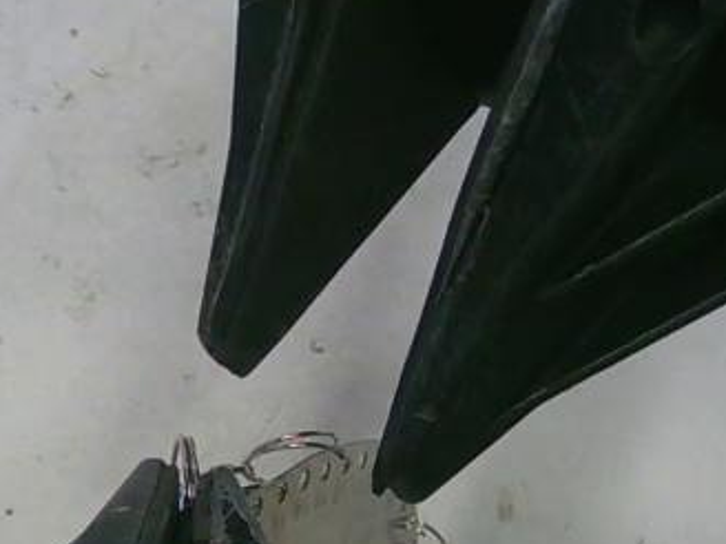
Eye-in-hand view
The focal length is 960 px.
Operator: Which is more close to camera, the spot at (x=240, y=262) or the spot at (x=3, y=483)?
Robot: spot at (x=240, y=262)
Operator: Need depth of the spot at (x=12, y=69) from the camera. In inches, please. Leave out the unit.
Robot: 15
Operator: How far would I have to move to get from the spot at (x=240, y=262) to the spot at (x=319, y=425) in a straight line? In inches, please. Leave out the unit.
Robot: 6
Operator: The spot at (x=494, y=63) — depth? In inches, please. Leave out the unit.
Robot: 8
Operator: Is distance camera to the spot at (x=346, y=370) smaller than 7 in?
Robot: nope
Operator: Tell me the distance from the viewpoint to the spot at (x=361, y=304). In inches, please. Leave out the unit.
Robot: 14
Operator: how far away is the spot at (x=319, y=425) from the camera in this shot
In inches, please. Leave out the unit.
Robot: 12
